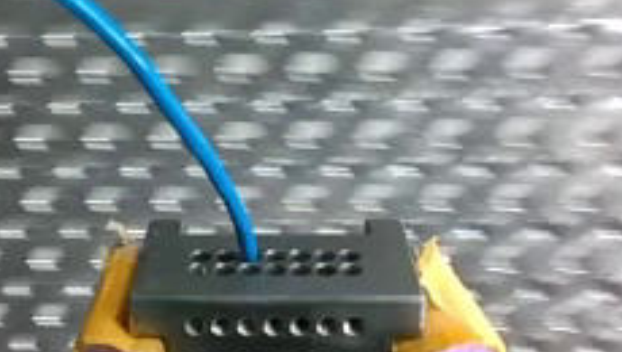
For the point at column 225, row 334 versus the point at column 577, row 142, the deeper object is the point at column 577, row 142.
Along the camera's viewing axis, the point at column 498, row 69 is 0.228 meters out.
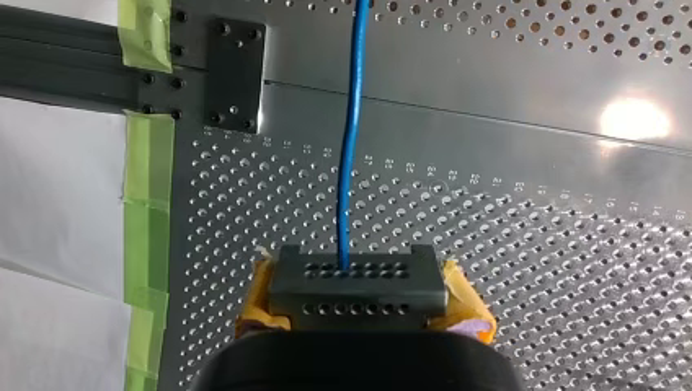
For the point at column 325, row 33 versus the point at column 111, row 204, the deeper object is the point at column 111, row 204.
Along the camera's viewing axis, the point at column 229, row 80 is 0.459 meters out.
